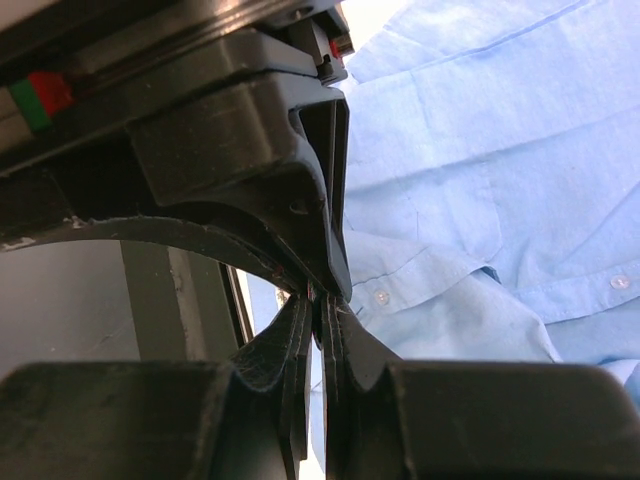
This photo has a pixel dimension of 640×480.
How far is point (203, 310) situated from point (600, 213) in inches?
14.87

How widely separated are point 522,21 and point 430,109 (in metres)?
0.105

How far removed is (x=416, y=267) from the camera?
25.8cm

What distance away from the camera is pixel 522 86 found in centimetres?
32.1

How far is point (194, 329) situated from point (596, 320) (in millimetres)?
370

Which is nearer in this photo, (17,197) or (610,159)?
(17,197)

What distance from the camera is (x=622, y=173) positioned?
290mm

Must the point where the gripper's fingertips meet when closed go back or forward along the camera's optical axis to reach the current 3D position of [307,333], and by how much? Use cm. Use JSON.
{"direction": "back", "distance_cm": 4.5}

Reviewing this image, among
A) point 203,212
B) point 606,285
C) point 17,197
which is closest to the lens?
point 17,197

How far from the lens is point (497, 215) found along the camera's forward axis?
0.323 meters

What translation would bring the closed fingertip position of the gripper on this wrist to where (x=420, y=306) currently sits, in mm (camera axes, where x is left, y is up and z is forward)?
(-75, -29, 126)

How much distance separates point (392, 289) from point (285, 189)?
0.210 m

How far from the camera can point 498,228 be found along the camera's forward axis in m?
0.322

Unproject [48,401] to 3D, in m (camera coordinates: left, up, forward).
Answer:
(0.021, -0.013, 0.031)

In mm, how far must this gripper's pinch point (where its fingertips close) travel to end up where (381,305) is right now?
158

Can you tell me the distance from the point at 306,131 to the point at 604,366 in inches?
9.99

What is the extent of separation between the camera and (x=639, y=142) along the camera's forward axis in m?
0.287

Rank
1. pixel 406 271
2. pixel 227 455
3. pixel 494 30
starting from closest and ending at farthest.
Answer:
1. pixel 227 455
2. pixel 406 271
3. pixel 494 30

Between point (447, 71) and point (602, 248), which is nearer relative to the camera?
point (602, 248)

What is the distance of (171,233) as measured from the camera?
86 millimetres

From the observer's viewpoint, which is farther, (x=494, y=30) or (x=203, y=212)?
(x=494, y=30)

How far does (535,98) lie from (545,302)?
164 mm

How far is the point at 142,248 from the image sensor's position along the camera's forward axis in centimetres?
47.3

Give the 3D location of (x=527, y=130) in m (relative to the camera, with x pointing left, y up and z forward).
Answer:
(-0.171, 0.088, 0.319)

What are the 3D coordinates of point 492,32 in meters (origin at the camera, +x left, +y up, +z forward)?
(-0.152, 0.180, 0.340)

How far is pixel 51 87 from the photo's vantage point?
2.13 inches

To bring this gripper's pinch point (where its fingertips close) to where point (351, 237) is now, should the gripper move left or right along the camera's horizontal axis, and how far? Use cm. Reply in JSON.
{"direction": "right", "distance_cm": 2.6}
